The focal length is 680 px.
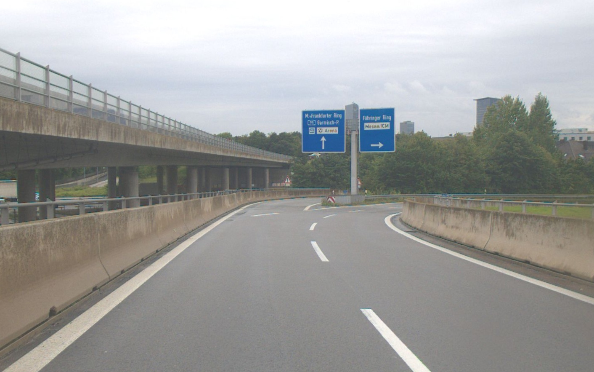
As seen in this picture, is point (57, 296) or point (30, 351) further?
point (57, 296)

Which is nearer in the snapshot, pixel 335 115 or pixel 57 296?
pixel 57 296

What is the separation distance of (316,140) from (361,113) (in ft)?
18.0

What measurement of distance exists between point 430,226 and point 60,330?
64.3 feet

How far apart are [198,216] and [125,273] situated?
14.9 meters

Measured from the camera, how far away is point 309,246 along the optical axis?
61.1 feet

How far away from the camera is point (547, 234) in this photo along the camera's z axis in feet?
47.2

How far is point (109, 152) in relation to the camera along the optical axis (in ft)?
128

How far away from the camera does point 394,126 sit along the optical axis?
7009 cm

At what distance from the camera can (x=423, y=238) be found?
22.9 meters

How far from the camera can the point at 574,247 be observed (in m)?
13.1

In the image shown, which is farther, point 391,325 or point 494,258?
point 494,258

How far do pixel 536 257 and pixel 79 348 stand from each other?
10880 mm

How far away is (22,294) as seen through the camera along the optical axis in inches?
273

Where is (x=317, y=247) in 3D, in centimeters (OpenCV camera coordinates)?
(54, 158, 1825)

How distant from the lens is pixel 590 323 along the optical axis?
8.31 metres

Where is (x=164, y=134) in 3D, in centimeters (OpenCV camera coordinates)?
(-769, -283, 3911)

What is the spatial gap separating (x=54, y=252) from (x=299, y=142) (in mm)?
65001

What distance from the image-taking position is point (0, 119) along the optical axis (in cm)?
1425

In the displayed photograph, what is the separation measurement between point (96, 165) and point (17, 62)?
21.4 metres

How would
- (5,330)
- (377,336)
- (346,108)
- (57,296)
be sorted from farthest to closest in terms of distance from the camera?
1. (346,108)
2. (57,296)
3. (377,336)
4. (5,330)

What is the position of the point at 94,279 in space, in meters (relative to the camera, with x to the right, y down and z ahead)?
(-2.85, 1.25, 9.45)

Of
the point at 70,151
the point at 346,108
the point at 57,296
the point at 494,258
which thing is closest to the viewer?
the point at 57,296
